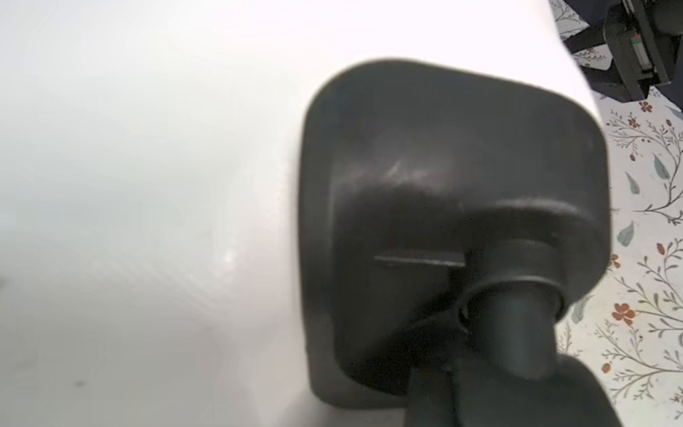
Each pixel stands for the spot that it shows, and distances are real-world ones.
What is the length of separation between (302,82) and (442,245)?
0.134 ft

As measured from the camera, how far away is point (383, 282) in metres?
0.095

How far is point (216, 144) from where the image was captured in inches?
3.54

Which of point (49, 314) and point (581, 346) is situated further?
point (581, 346)

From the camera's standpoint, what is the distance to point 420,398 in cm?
7.9

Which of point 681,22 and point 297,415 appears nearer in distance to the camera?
point 297,415

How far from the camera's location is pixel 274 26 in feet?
0.352

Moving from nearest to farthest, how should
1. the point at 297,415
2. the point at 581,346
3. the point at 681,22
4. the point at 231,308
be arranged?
1. the point at 231,308
2. the point at 297,415
3. the point at 681,22
4. the point at 581,346

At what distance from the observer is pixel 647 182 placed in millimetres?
402

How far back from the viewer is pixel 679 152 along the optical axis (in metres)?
0.429

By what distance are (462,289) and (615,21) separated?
0.262 metres

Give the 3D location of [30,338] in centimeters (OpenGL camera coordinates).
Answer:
(-5.3, -2.1, -9.0)

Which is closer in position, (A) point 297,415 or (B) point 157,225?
(B) point 157,225

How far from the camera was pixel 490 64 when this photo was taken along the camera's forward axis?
4.01 inches

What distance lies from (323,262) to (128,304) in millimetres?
33

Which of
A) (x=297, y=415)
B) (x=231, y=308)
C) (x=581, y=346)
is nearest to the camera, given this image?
(x=231, y=308)

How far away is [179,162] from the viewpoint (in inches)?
3.48

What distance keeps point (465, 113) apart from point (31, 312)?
84mm

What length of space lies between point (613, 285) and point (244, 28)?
341 millimetres

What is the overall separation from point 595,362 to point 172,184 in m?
0.316

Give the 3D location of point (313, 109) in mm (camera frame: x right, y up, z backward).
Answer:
(-4, 18, -92)

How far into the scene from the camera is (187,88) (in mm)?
97

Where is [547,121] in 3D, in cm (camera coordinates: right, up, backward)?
(4.4, 1.8, -9.4)
